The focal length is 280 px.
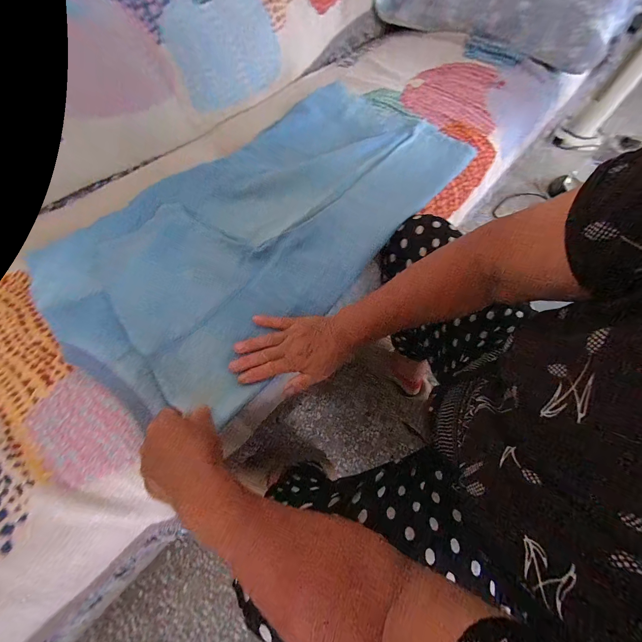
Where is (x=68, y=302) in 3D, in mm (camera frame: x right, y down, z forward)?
(-347, -25, 387)

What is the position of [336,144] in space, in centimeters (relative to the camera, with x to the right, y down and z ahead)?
(3.3, -38.1, 60.5)

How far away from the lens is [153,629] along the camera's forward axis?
1.858 ft

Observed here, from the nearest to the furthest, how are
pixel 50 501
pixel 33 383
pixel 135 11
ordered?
pixel 50 501 → pixel 33 383 → pixel 135 11

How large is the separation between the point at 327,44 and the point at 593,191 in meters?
0.964

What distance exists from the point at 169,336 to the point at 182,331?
17mm

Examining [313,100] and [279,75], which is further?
[279,75]

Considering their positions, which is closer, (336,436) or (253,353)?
(253,353)

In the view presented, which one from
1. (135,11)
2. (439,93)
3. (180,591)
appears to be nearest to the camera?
(135,11)

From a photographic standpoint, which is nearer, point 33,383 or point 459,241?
point 459,241

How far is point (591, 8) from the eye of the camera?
0.718 meters

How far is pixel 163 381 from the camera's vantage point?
351 mm

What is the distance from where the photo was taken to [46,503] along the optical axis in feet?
0.996

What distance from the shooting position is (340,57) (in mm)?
861

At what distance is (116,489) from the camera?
325mm

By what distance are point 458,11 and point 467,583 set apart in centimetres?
128.3

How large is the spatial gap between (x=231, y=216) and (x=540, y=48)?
93.2 cm

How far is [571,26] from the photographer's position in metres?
0.715

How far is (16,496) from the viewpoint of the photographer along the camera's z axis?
301 mm

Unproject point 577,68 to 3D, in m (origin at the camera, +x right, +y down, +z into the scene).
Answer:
(0.650, -0.638, 0.712)

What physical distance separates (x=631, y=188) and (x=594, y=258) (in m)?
0.053

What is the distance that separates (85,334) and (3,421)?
126 mm

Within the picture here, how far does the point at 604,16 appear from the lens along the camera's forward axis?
73.2 centimetres
